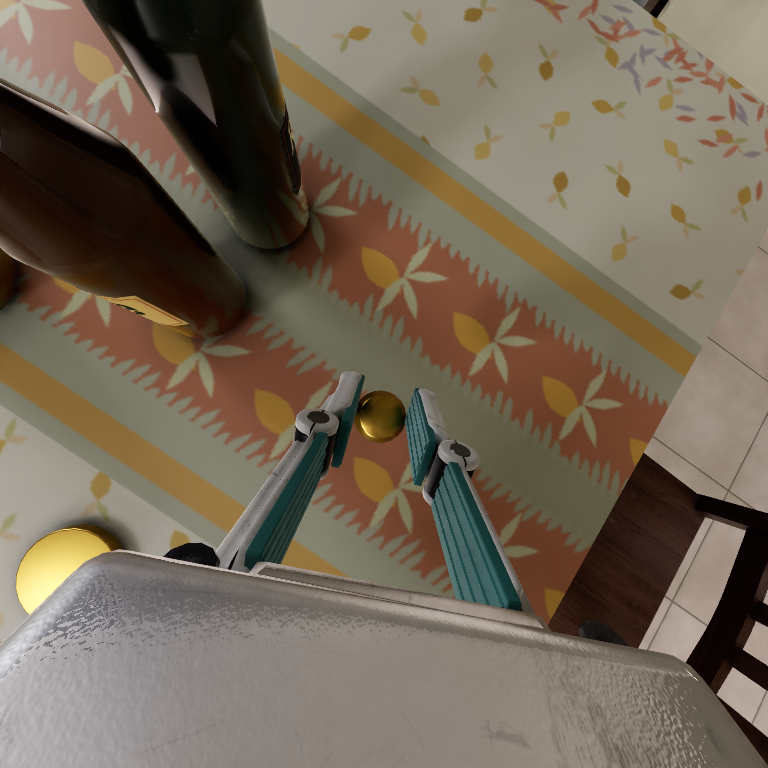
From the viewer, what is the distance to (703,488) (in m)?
1.158

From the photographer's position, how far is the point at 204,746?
0.099 ft

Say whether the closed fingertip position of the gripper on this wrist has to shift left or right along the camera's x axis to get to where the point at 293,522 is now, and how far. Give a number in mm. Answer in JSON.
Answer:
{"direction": "left", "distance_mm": 27}

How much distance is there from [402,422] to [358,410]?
0.027 metres

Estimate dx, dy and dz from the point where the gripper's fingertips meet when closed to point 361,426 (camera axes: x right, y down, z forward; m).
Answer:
(-0.014, 0.009, 0.015)

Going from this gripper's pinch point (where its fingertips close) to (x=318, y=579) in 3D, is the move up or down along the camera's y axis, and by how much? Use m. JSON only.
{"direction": "down", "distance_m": 0.018}

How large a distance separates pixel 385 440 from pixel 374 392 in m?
0.030

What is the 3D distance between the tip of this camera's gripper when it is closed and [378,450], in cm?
13.1

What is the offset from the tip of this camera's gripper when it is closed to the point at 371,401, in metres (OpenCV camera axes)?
(-0.008, -0.005, 0.016)

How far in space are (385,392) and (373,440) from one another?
3.0 centimetres

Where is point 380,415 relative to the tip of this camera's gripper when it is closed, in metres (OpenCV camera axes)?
(-0.002, 0.003, 0.015)

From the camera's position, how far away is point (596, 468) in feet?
1.030

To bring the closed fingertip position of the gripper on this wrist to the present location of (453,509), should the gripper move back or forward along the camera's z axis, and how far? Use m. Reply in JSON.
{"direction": "back", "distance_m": 0.063}

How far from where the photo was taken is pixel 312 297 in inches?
11.82

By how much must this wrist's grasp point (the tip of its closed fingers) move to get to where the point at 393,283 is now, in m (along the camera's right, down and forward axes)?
(0.009, -0.114, 0.137)

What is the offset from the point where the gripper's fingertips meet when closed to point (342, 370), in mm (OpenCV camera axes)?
(-39, -29, 126)

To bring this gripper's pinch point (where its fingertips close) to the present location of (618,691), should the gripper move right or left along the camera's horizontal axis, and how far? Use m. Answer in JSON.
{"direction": "right", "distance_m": 0.032}

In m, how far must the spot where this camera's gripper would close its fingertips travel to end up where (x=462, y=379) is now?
0.157

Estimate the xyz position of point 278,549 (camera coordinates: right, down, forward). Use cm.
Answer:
(-2.7, 4.3, 8.1)

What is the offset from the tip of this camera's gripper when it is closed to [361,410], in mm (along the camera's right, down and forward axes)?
(-14, 0, 15)
